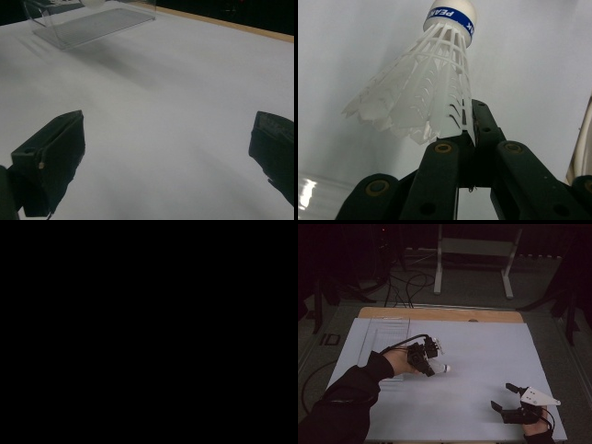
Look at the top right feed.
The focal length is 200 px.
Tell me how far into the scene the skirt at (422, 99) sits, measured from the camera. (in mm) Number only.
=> 89
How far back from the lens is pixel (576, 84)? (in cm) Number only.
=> 23.6
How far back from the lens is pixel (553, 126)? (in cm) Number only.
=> 23.3
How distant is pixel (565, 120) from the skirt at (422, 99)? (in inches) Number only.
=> 8.4
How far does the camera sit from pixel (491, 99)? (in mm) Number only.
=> 224
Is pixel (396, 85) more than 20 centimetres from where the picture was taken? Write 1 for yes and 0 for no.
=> 0
